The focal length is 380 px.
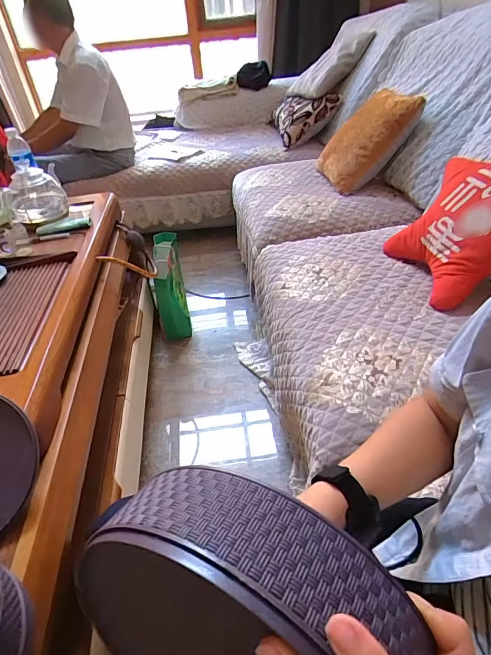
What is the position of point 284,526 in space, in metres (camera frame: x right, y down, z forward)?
(0.019, 0.096, 0.184)

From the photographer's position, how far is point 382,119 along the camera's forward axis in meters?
1.447

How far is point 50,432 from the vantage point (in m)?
0.599

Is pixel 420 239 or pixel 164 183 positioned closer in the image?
pixel 420 239

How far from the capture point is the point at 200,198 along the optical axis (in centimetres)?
214.0

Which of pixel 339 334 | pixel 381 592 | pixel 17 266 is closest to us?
pixel 381 592

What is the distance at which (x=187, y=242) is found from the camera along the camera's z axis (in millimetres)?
2299

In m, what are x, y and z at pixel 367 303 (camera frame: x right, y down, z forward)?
(0.294, -0.057, 0.925)

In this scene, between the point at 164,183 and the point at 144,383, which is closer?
the point at 144,383

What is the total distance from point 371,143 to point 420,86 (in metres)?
0.347

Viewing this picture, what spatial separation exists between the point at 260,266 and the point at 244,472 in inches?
24.44

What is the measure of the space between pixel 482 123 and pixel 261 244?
2.502ft

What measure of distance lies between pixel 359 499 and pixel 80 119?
2.202 m

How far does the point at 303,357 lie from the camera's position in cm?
84.5

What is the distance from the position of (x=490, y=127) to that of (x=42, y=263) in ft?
4.266

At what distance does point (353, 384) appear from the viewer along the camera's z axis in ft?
2.423

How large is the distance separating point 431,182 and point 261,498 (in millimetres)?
1403

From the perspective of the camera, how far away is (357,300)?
94.0cm

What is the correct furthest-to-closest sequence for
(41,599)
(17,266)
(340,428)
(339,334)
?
(17,266) → (339,334) → (340,428) → (41,599)

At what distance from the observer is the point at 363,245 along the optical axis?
1.164 meters

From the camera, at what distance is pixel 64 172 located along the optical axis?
6.660ft

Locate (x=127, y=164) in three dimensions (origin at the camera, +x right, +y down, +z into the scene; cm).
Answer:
(-67.6, -93.4, 220.0)
